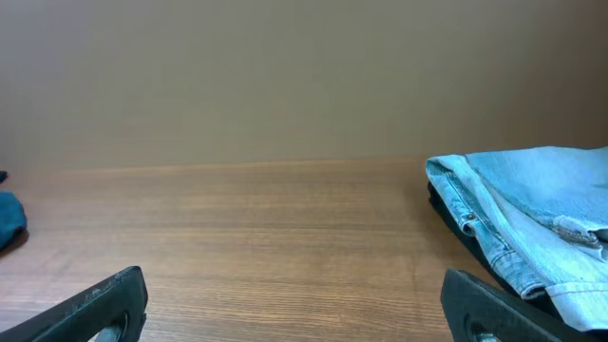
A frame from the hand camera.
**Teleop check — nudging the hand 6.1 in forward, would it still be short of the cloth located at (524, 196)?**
Yes

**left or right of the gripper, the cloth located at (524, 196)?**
right

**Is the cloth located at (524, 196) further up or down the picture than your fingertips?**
Up

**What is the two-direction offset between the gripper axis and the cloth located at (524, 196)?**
Right: 9.5 in; down: 3.7 in

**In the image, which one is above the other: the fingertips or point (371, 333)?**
The fingertips

